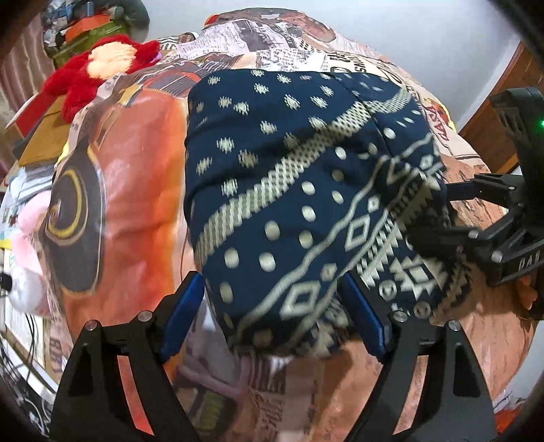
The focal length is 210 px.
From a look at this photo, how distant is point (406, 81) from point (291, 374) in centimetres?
71.2

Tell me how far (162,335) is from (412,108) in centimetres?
24.5

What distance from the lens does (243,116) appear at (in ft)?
0.422

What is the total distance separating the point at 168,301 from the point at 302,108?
141 mm

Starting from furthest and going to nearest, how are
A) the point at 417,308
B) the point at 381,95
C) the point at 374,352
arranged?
the point at 381,95, the point at 417,308, the point at 374,352

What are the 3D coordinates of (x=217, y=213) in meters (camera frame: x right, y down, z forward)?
(-0.031, -0.003, 0.116)

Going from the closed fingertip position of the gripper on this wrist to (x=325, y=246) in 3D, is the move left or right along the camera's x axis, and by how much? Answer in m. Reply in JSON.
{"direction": "right", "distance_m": 0.029}

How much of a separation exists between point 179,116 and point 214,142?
3.38 inches

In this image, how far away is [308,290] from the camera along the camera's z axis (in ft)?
0.323

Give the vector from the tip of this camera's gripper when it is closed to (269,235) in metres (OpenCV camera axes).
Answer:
(-0.001, -0.026, -0.022)

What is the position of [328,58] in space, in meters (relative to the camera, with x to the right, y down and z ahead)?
(0.105, -0.304, 0.301)

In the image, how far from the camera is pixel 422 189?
11.2 centimetres

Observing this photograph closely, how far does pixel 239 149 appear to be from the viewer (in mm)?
125

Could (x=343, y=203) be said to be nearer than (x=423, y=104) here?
Yes

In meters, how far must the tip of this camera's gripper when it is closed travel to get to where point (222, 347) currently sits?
0.086

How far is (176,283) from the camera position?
0.500ft

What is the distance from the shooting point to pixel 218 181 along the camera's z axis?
0.124 m

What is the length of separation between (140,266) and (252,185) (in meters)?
0.106

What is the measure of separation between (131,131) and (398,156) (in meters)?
0.220

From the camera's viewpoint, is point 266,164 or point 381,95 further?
point 381,95

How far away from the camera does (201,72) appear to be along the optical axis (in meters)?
0.219

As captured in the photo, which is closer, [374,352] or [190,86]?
[374,352]

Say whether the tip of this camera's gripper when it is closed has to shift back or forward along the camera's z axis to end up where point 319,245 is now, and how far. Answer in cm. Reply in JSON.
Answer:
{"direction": "back", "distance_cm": 2.1}

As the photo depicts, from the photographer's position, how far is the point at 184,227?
0.171 metres

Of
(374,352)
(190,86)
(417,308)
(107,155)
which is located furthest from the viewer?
(190,86)

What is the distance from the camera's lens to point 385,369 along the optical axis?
0.154ft

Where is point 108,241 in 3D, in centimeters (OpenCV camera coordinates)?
(-12.3, 1.7, 12.0)
